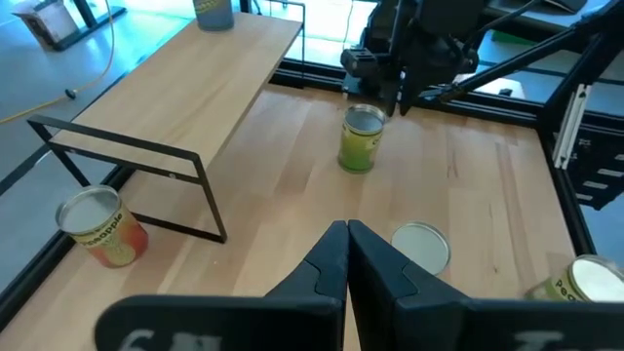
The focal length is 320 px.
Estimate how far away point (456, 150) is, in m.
0.602
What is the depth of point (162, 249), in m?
0.446
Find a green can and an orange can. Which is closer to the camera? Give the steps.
Green can: at (365, 117), depth ≈ 49.6 cm
Orange can: at (96, 219), depth ≈ 36.3 cm
Compare the depths: 36.3 < 49.6
Closer to the camera: orange can
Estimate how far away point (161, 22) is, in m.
2.616
